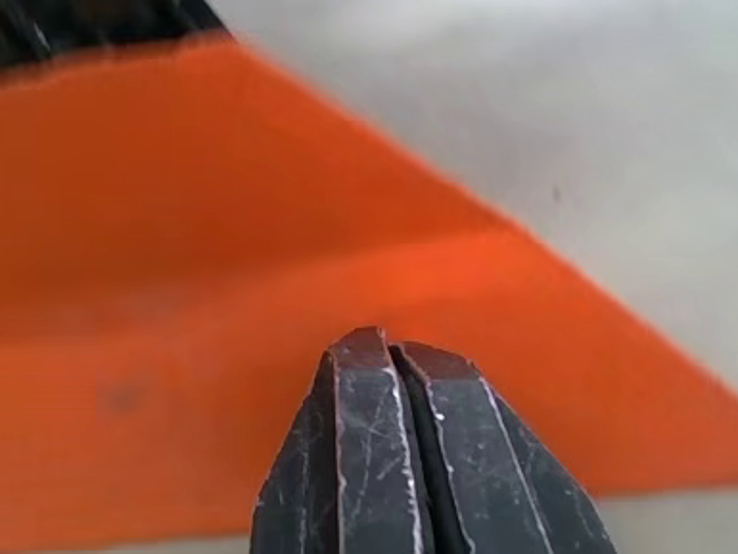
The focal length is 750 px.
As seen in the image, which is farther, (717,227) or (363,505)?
(717,227)

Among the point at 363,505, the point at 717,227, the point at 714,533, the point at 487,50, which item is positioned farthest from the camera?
the point at 487,50

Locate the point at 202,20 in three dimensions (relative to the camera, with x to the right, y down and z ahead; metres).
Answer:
(-0.029, -0.045, 0.130)

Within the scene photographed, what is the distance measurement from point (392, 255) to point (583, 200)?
45 millimetres

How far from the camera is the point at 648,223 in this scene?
134 mm

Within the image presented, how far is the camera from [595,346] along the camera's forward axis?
11.2 cm

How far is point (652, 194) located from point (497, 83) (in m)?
0.046

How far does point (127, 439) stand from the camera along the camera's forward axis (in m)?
0.110

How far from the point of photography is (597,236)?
132 mm

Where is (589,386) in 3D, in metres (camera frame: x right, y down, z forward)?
(0.031, 0.016, 0.109)

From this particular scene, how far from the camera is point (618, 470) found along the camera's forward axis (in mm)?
104

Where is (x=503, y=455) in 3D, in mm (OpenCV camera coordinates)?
(12, 16, 69)

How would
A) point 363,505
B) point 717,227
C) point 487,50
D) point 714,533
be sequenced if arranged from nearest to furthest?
point 363,505 → point 714,533 → point 717,227 → point 487,50

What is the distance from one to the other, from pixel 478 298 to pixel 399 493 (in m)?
0.052

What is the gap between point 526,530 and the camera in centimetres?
6.3

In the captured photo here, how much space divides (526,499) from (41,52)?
10.4cm

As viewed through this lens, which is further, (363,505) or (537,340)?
(537,340)

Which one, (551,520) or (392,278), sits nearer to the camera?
(551,520)

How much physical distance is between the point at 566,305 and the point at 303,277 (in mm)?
40

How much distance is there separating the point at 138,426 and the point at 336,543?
58 millimetres

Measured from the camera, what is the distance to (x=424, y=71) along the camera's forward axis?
0.174 meters

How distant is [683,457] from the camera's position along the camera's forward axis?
0.346 ft

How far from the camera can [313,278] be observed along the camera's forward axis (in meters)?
0.113
